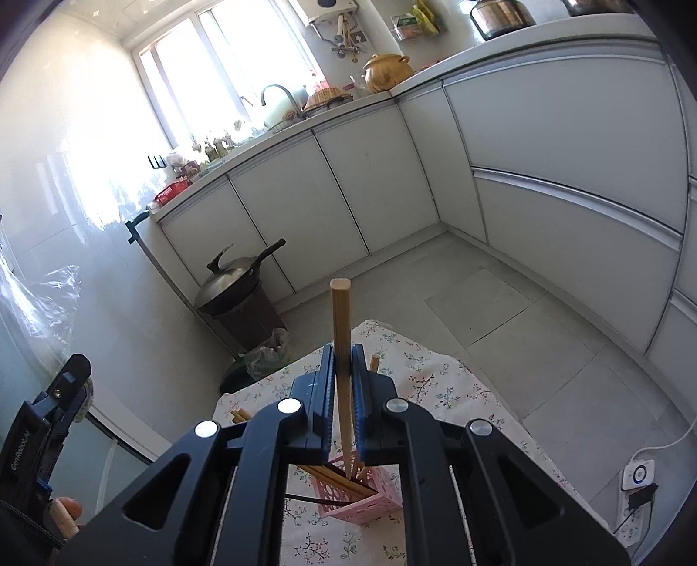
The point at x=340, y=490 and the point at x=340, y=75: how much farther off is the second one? 102.3 cm
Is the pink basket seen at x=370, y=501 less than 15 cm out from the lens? nope
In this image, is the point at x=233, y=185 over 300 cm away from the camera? nope
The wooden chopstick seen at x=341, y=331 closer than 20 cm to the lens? yep
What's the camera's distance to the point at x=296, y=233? 117.5 cm
